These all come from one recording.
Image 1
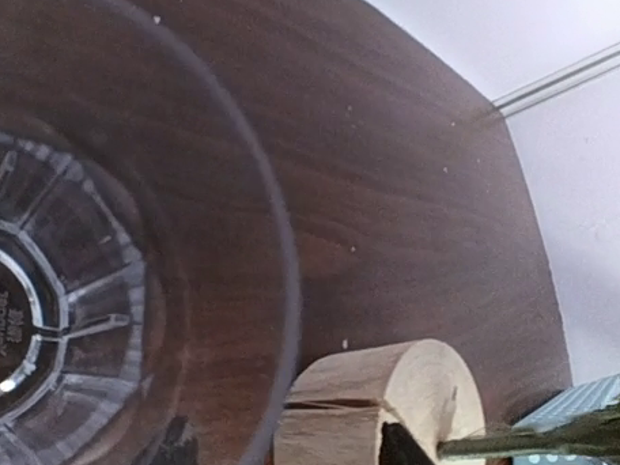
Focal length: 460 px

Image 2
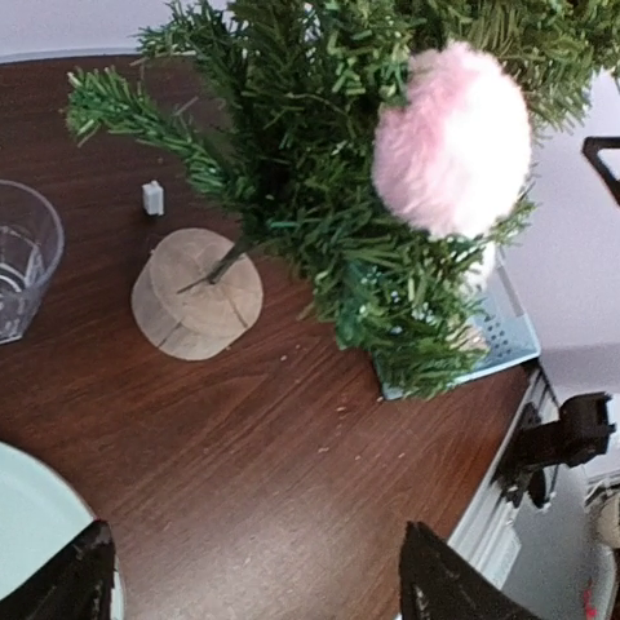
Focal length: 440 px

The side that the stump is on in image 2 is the left.
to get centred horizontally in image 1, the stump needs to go left.
